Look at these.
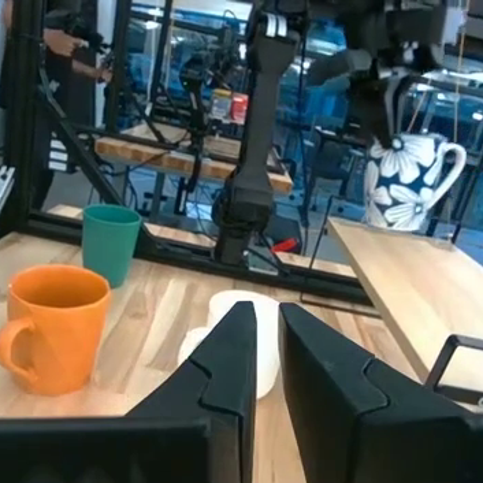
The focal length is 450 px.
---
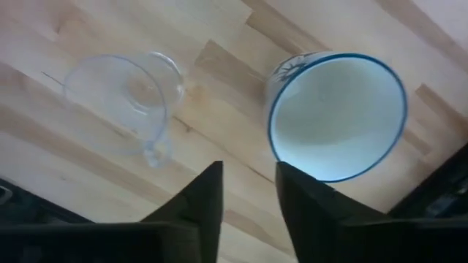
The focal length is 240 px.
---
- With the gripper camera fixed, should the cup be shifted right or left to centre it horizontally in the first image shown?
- right
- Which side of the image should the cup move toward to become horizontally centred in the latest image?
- right
